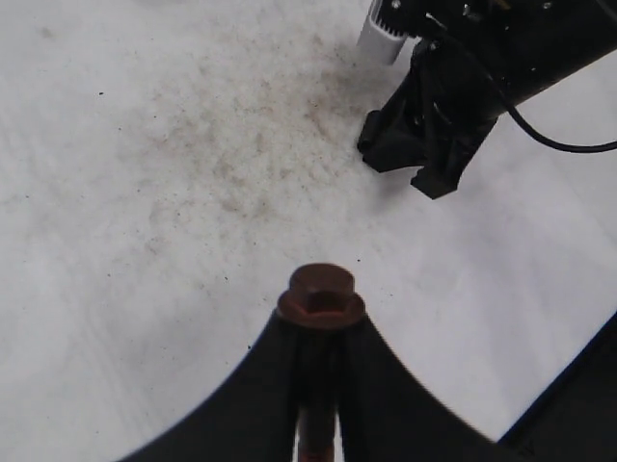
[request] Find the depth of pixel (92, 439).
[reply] Approx. 0.253 meters
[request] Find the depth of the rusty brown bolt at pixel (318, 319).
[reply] Approx. 0.101 meters
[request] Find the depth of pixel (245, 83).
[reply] Approx. 0.363 meters
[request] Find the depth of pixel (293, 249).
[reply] Approx. 0.331 meters
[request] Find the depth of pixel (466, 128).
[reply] Approx. 0.302 meters
